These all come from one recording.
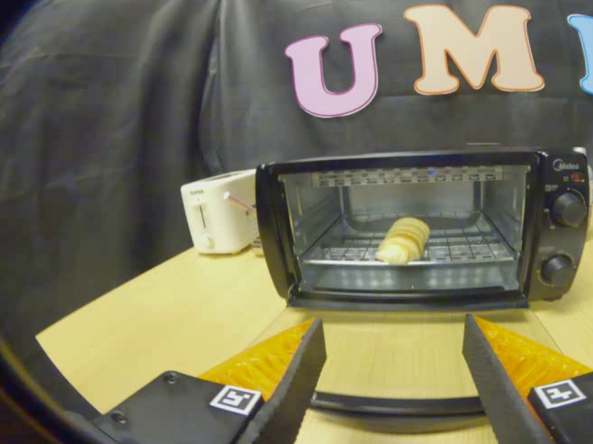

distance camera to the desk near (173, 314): 16.4 in.
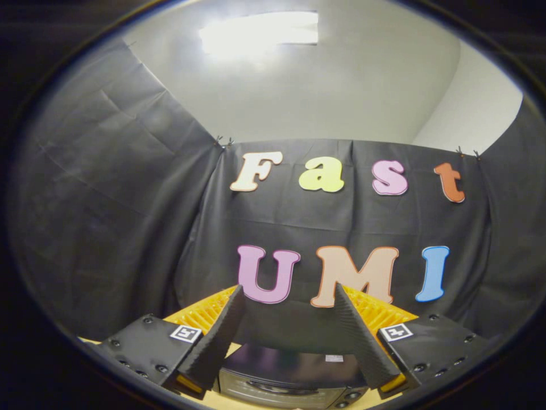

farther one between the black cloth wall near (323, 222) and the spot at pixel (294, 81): The spot at pixel (294, 81).
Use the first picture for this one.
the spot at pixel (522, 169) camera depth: 8.3 in.
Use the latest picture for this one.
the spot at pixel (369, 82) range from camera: 56.9 in.
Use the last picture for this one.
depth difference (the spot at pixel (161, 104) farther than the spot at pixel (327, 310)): 5.9 in.
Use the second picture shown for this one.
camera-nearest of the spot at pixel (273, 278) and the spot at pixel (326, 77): The spot at pixel (273, 278).
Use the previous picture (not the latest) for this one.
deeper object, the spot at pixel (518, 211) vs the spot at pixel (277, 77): The spot at pixel (277, 77).
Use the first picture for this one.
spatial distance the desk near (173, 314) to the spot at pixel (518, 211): 19.5 in.
